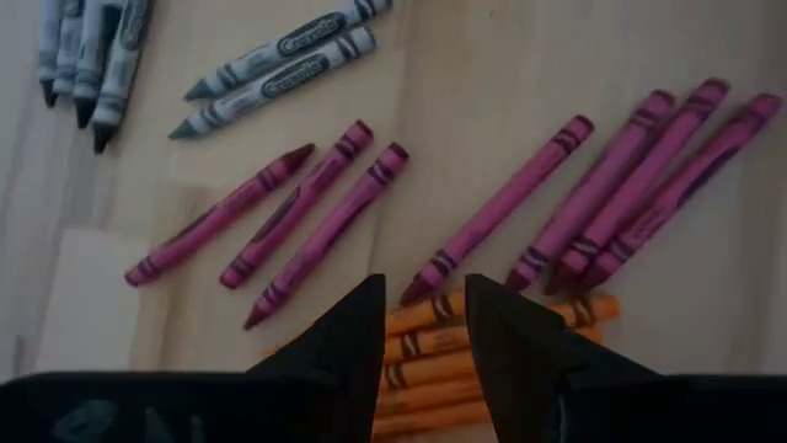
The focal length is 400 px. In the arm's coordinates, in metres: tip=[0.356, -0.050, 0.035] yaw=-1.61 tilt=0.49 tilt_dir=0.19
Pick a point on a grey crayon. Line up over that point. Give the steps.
Grey crayon: pixel (353, 43)
Spot straight below the gripper: (436, 290)
Offset right in the image: about -0.029 m
Offset up in the image: about 0.092 m
Image right, in the arm's axes = (cos(yaw), sin(yaw)) = (cos(-1.61), sin(-1.61)) = (-0.039, -0.999)
Image up, in the arm's axes = (-sin(yaw), cos(yaw)) = (0.999, -0.039)
Move = offset right * image right + offset up * image up = -0.029 * (-0.039, -0.999) + 0.092 * (0.999, -0.039) = (0.093, 0.025) m
Target = tip + move = (0.356, -0.050) + (0.093, 0.025) = (0.449, -0.025) m
Length of the move = sqrt(0.093^2 + 0.025^2) = 0.096 m
Lined up already (within 0.02 m)? 0.096 >= 0.02, so no
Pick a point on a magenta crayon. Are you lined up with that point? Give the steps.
Magenta crayon: pixel (174, 251)
Spot straight below the gripper: (436, 290)
Offset right in the image: about -0.102 m
Offset up in the image: about 0.015 m
Image right, in the arm's axes = (cos(yaw), sin(yaw)) = (cos(-1.61), sin(-1.61)) = (-0.039, -0.999)
Image up, in the arm's axes = (-sin(yaw), cos(yaw)) = (0.999, -0.039)
Move = offset right * image right + offset up * image up = -0.102 * (-0.039, -0.999) + 0.015 * (0.999, -0.039) = (0.019, 0.101) m
Target = tip + move = (0.356, -0.050) + (0.019, 0.101) = (0.375, 0.051) m
Length of the move = sqrt(0.019^2 + 0.101^2) = 0.103 m
Lined up (within 0.02 m)? 0.103 >= 0.02, so no
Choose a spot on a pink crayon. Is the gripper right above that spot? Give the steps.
Pink crayon: pixel (567, 140)
Spot straight below the gripper: (436, 290)
Offset right in the image: about 0.048 m
Offset up in the image: about 0.053 m
Image right, in the arm's axes = (cos(yaw), sin(yaw)) = (cos(-1.61), sin(-1.61)) = (-0.039, -0.999)
Image up, in the arm's axes = (-sin(yaw), cos(yaw)) = (0.999, -0.039)
Move = offset right * image right + offset up * image up = 0.048 * (-0.039, -0.999) + 0.053 * (0.999, -0.039) = (0.051, -0.050) m
Target = tip + move = (0.356, -0.050) + (0.051, -0.050) = (0.407, -0.100) m
Length of the move = sqrt(0.051^2 + (-0.050)^2) = 0.071 m
Lined up (within 0.02 m)? 0.071 >= 0.02, so no
